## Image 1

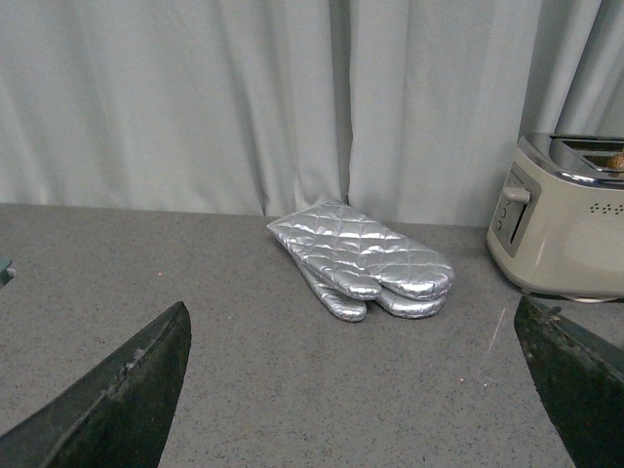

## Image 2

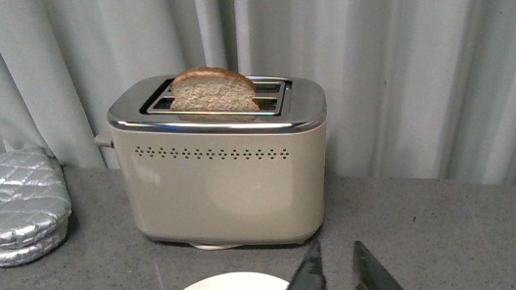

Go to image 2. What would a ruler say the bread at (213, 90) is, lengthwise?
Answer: 9.3 cm
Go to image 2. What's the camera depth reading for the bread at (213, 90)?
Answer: 42.8 cm
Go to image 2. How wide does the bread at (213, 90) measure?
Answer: 4.9 cm
